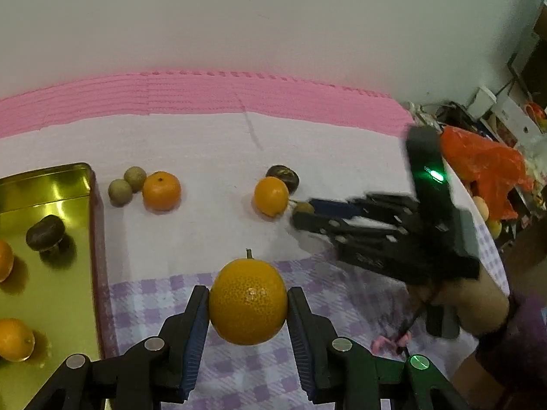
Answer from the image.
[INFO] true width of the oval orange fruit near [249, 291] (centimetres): 3
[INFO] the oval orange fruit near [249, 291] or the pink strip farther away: pink strip
